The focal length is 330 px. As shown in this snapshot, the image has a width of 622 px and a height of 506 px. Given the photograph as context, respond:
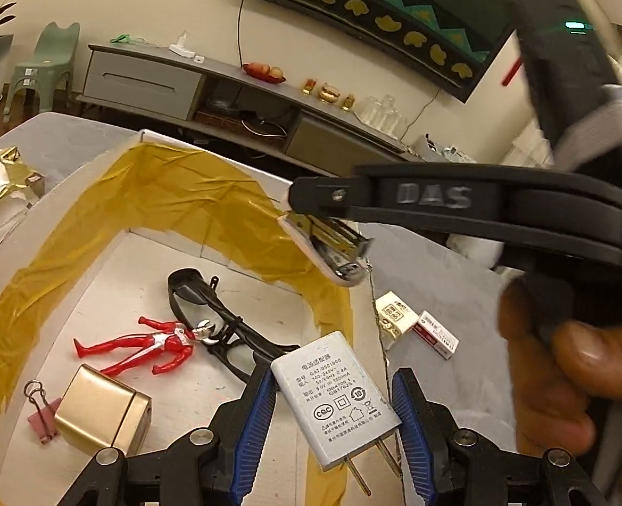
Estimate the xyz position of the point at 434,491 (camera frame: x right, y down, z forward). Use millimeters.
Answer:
(28, 54, 56)

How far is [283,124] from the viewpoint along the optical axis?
165.1 cm

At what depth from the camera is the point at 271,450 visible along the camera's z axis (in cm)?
21.5

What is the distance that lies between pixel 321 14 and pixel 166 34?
0.813 m

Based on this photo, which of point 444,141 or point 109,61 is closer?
point 109,61

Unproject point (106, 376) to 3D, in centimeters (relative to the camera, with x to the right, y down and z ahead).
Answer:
(-12.8, 7.1, 16.3)

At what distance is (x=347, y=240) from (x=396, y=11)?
1713 mm

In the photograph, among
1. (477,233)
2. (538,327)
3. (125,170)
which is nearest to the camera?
(477,233)

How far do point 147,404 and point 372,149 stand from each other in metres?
1.516

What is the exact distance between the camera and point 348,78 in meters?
1.617

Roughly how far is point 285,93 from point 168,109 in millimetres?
550

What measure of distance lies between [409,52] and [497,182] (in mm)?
1790

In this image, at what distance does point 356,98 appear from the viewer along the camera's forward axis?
1698 mm

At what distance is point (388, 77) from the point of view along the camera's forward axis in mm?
1618

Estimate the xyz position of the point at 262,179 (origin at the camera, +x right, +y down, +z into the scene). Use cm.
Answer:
(-4.4, -6.7, 29.1)

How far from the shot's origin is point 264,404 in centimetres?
9.8

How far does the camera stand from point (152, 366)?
22.6 cm

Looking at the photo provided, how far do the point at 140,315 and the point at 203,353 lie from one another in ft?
0.218

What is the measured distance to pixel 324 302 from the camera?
0.297 m

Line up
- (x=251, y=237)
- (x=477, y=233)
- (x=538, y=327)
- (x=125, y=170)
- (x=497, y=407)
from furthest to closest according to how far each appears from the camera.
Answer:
(x=497, y=407) → (x=251, y=237) → (x=125, y=170) → (x=538, y=327) → (x=477, y=233)

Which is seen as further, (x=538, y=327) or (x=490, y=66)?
(x=490, y=66)

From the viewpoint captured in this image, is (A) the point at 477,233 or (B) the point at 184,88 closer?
(A) the point at 477,233

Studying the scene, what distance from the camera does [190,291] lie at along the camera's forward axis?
0.268m
